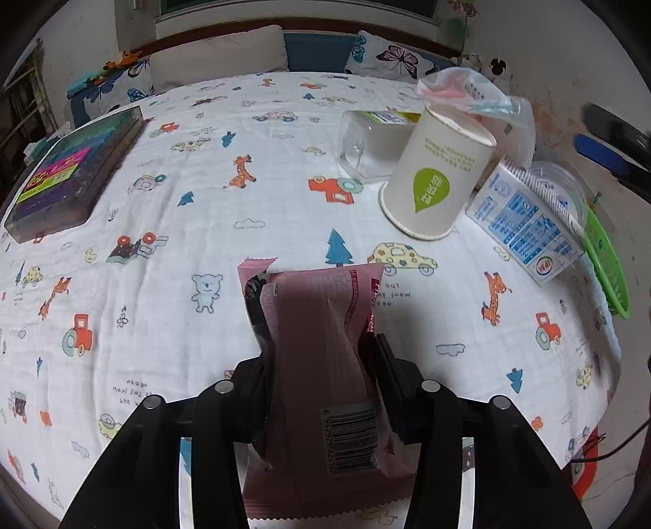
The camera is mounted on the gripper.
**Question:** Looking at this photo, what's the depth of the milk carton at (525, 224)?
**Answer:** 15.4 centimetres

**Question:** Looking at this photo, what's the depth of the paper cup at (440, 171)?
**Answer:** 13.2 centimetres

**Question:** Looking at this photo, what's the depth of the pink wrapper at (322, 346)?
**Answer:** 9.4 centimetres

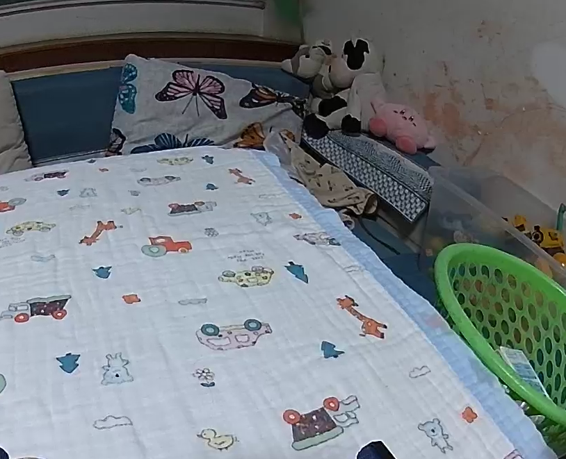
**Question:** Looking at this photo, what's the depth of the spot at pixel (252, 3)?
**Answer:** 198.9 centimetres

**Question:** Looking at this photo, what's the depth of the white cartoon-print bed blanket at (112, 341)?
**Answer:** 26.6 centimetres

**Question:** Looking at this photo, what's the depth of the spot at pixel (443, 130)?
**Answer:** 126.3 centimetres

